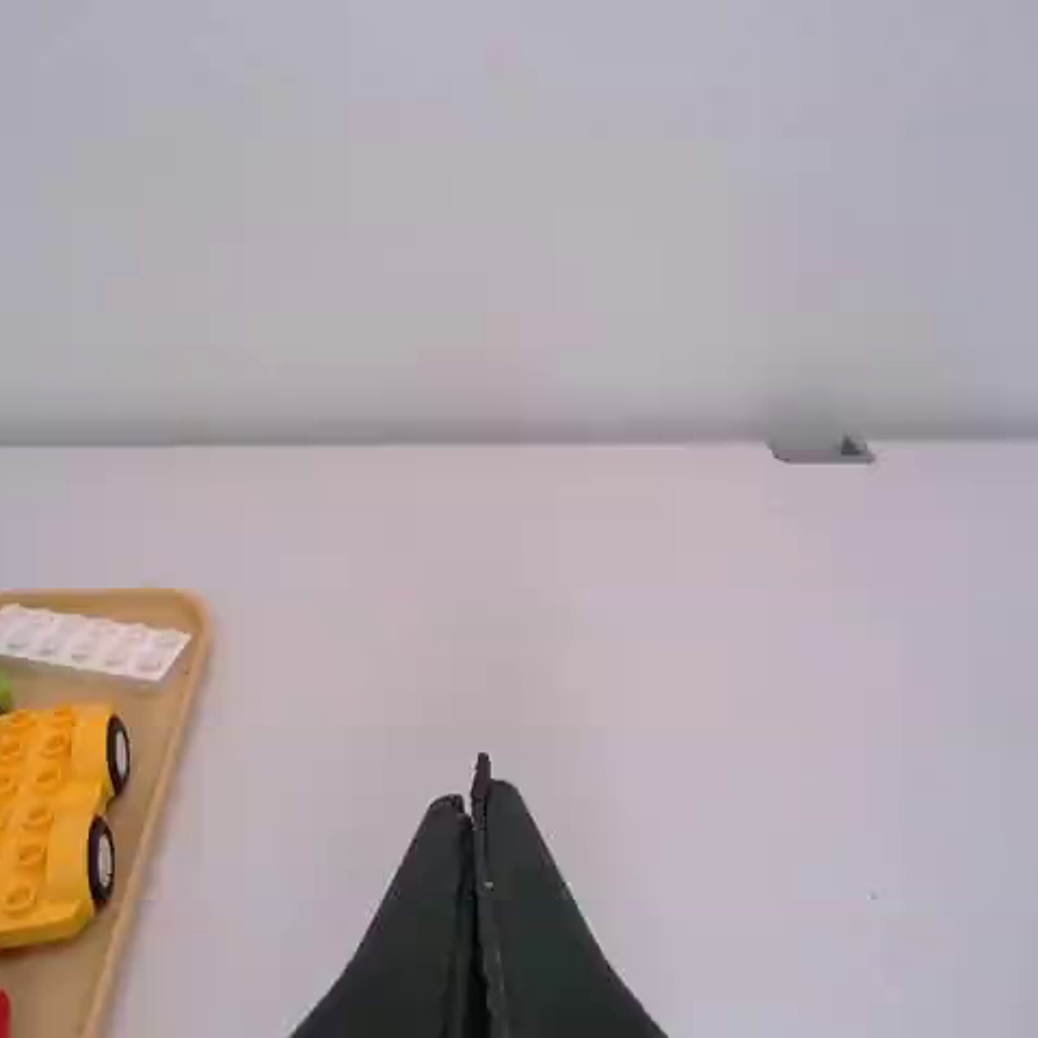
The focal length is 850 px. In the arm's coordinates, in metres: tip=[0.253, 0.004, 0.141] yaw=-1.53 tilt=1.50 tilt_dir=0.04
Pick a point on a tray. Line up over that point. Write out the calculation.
Tray: at (55, 985)
Where the gripper would land: below the image
Offset right in the image ≈ -0.130 m
Offset up in the image ≈ 0.088 m
Image right, in the arm's axes = (cos(yaw), sin(yaw)) = (cos(-1.53), sin(-1.53)) = (0.041, -0.999)
Image up, in the arm's axes = (-sin(yaw), cos(yaw)) = (0.999, 0.041)
Move = offset right × image right + offset up × image up = -0.130 × (0.041, -0.999) + 0.088 × (0.999, 0.041) = (0.083, 0.133) m
New position = tip + move = (0.253, 0.004) + (0.083, 0.133) = (0.336, 0.137) m
Distance to move = √(0.083² + 0.133²) = 0.157 m
Lined up before the move (within 0.02 m)? 0.157 ≥ 0.02, so no
